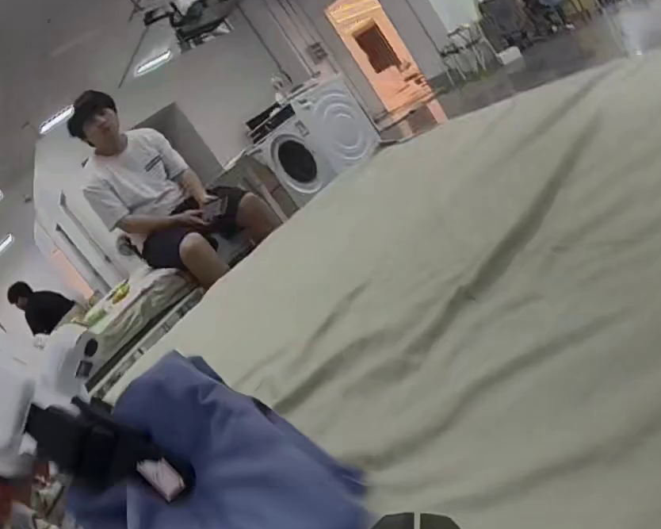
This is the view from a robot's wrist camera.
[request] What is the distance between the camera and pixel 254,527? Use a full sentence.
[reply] From where the picture was taken, pixel 254,527 is about 23.0 centimetres away.
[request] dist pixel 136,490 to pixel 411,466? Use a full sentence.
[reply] Pixel 136,490 and pixel 411,466 sit about 19.4 centimetres from each other.
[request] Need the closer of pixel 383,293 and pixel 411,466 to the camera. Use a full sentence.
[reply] Of pixel 383,293 and pixel 411,466, nearest the camera position is pixel 411,466.
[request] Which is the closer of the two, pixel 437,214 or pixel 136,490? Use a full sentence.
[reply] In the depth comparison of pixel 437,214 and pixel 136,490, the closer one is pixel 136,490.
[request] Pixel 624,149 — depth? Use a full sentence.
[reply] Measured from the camera, pixel 624,149 is 41.7 centimetres away.
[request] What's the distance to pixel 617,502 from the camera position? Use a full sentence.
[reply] The distance from the camera to pixel 617,502 is 14.3 centimetres.
